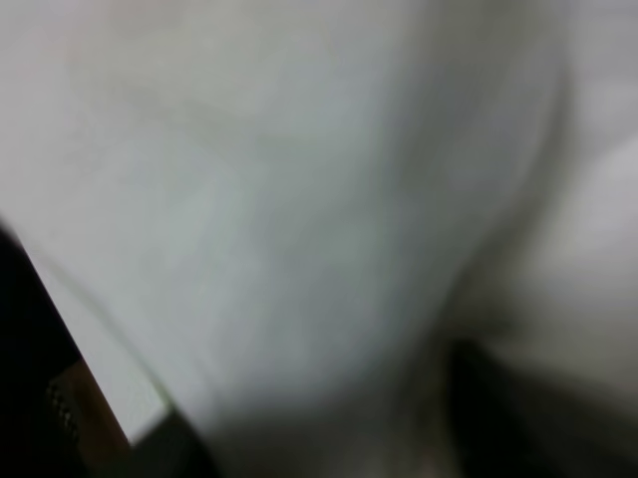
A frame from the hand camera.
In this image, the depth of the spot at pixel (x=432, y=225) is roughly 154 millimeters.
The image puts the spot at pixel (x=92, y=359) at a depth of 184 millimeters.
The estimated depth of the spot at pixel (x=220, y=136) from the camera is 162 millimeters.
